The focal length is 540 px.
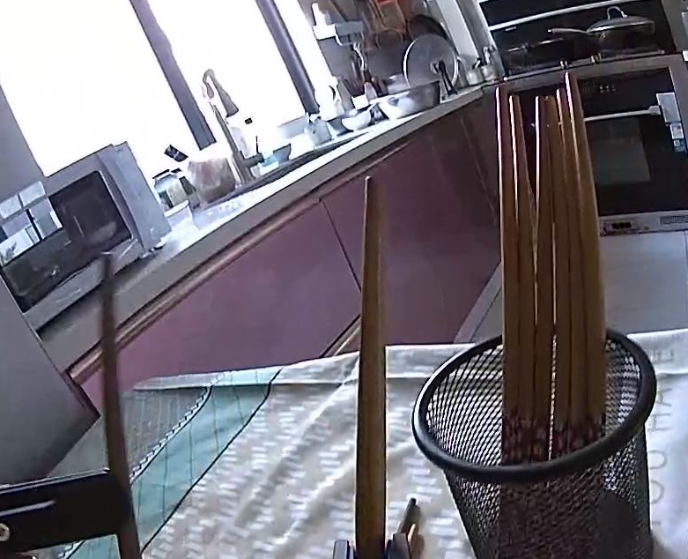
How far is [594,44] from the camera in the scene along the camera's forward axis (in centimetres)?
207.5

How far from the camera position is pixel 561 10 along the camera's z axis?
7.363 feet

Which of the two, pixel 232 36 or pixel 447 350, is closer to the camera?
pixel 447 350

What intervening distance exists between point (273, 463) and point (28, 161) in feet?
4.266

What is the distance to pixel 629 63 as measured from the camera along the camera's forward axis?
74.81 inches

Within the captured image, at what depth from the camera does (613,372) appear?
0.186 m

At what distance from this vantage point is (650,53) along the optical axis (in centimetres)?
189.3

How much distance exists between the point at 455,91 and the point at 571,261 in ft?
7.553

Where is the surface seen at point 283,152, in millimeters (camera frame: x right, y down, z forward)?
(-220, -476, 1954)

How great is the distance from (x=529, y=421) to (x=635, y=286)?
1.905 m

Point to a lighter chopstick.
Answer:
(371,361)

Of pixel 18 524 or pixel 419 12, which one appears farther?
pixel 419 12

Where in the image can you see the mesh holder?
(547,484)

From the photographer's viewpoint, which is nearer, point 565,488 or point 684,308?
point 565,488

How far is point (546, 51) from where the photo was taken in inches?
85.26

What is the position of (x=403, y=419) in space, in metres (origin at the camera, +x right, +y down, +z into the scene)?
(0.040, 0.094, 0.355)

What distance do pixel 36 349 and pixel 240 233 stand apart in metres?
0.508

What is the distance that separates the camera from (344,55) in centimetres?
242.5

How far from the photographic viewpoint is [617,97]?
1.991 metres
